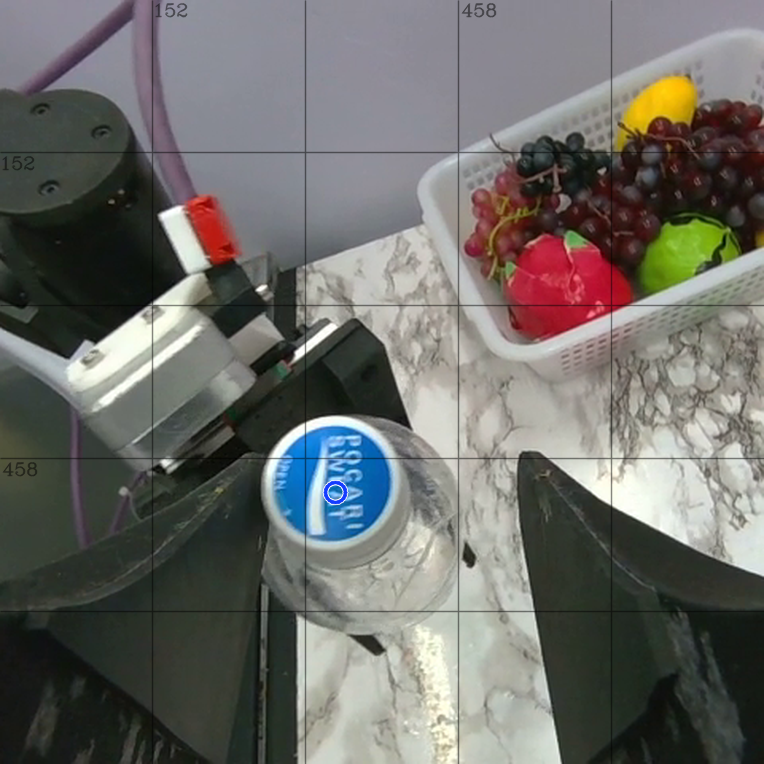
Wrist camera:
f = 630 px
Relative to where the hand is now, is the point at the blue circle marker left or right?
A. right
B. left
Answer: B
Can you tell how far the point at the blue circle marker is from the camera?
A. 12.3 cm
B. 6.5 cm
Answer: A
